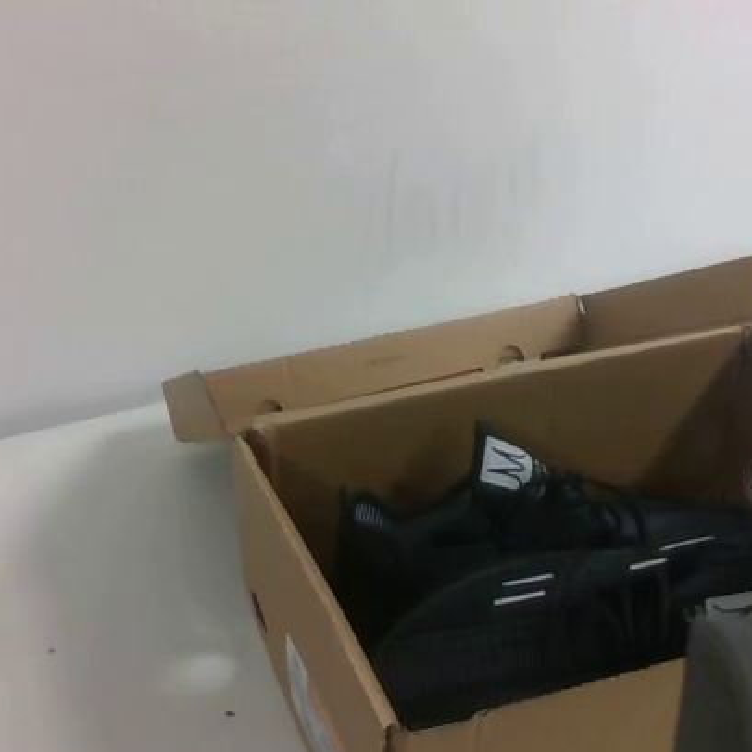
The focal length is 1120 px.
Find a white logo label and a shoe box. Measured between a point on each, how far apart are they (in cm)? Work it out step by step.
White logo label: at (508, 467), depth ~ 56.2 cm
Shoe box: at (652, 384), depth ~ 63.7 cm
Difference across the image ~ 10.3 cm
Depth difference = 63.7 - 56.2 = 7.5 cm
Total distance = sqrt(difference across the image**2 + depth difference**2) = sqrt(10.3**2 + 7.5**2) = 12.7 cm
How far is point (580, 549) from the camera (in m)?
0.57
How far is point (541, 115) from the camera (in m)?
0.80
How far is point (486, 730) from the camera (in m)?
0.41
